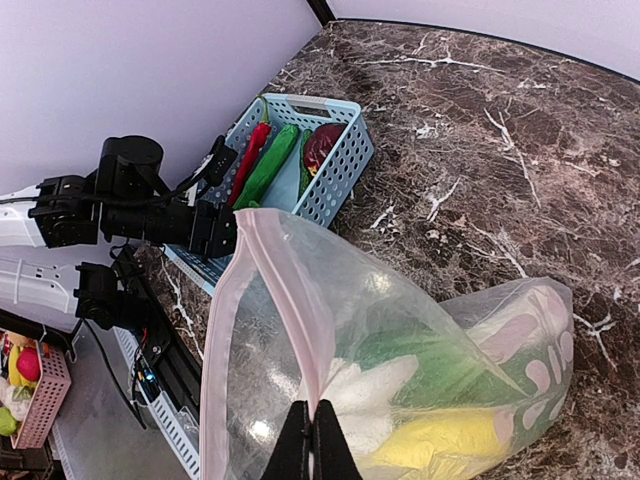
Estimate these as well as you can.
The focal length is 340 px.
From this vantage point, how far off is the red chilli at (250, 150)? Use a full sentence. The red chilli at (250, 150) is at a depth of 52.5 cm.
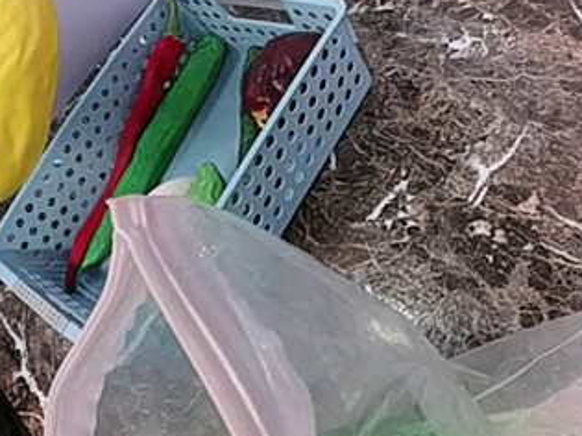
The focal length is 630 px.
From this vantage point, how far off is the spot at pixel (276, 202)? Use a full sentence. The spot at pixel (276, 202) is at a depth of 43.8 cm.
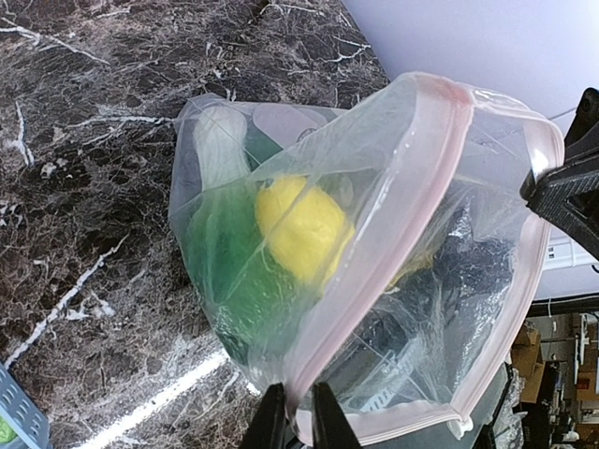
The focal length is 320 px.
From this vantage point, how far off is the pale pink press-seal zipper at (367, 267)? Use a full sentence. The pale pink press-seal zipper at (367, 267) is at a depth of 7.6 cm.
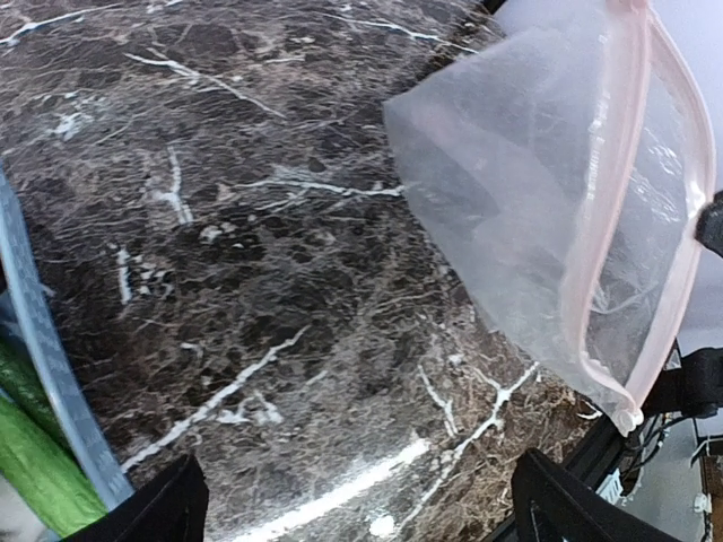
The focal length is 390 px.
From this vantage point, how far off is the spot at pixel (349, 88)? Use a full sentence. The spot at pixel (349, 88) is at a depth of 37.2 cm.
